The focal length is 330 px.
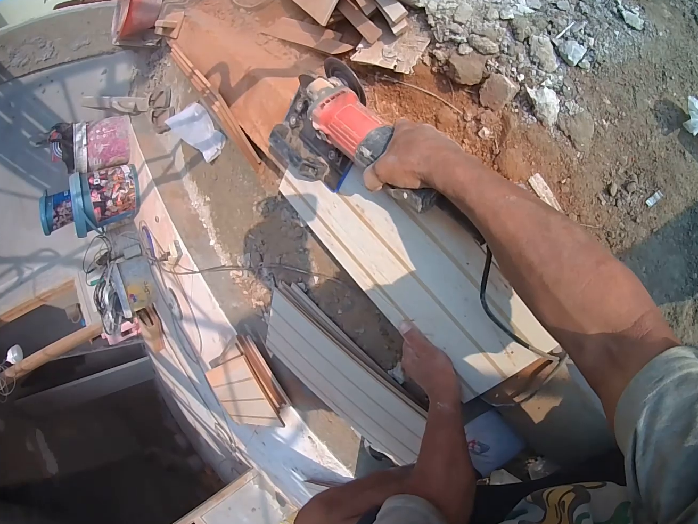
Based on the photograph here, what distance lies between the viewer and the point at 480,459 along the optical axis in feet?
1.407

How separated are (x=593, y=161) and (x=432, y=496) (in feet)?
1.624

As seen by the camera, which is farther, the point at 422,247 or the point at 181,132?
the point at 181,132

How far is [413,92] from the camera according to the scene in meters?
0.486

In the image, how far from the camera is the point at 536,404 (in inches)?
14.94

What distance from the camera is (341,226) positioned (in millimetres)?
526

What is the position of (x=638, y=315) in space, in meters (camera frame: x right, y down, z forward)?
(0.185, 0.032, 0.148)

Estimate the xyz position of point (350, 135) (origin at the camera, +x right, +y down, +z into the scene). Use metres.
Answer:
(-0.002, -0.148, 0.367)

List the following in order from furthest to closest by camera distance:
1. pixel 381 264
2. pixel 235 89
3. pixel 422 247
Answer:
pixel 235 89 > pixel 381 264 > pixel 422 247

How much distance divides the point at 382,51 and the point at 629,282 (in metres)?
0.479

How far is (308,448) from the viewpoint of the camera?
86.9 centimetres

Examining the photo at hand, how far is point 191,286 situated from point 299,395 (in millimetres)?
576

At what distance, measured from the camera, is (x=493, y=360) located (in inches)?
15.90

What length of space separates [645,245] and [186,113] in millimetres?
1352

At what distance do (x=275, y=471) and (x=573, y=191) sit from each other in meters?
1.508

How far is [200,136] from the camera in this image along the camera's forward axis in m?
1.004

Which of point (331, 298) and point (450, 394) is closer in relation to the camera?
point (450, 394)

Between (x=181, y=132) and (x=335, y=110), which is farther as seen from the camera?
(x=181, y=132)

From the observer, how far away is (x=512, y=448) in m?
0.438

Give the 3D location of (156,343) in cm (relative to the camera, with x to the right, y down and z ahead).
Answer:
(-125.6, 48.3, 179.3)

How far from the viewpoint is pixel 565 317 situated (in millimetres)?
193

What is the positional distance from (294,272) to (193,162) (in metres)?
0.727

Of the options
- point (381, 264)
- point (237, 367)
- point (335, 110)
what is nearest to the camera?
point (335, 110)
